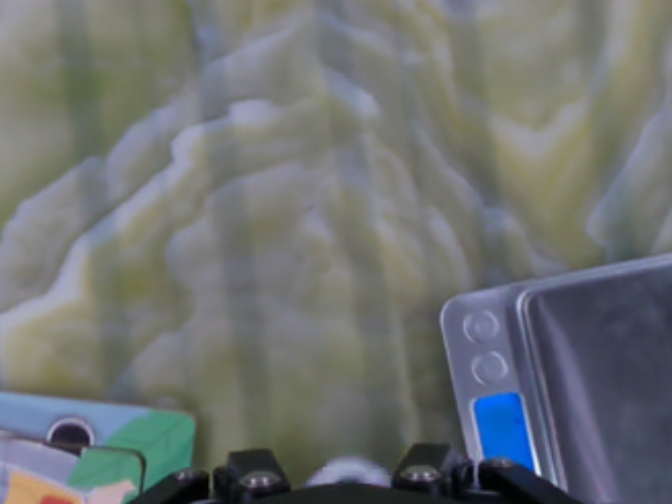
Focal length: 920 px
[request] Report the depth value at pixel (x=282, y=309). Reply in plain English.
[reply] The camera is separated from pixel (x=282, y=309) by 0.283 m.
[request] What's the distance to pixel (x=591, y=347) from the camera position? Reply in plain English.
[reply] Seen from the camera, pixel (x=591, y=347) lies at a depth of 0.270 m.
[request] Depth reading at pixel (x=240, y=135)? Reply in plain English.
[reply] Seen from the camera, pixel (x=240, y=135) lies at a depth of 0.282 m.
[request] Give me the depth of pixel (x=103, y=129). Reply in plain English.
[reply] Pixel (x=103, y=129) sits 0.282 m from the camera.
[request] how far pixel (x=591, y=347) from pixel (x=197, y=439)
Reply in plain English.
[reply] The real-world distance between pixel (x=591, y=347) and pixel (x=197, y=439) is approximately 0.121 m.
[request] How far back from the lens is pixel (x=652, y=121)? Reply in plain English.
[reply] Judging by eye, pixel (x=652, y=121) is 0.284 m from the camera.
[request] Please compute the straight-line distance between pixel (x=240, y=135) and pixel (x=652, y=121). Reply in plain English.
[reply] From pixel (x=240, y=135) to pixel (x=652, y=121) it is 0.128 m.
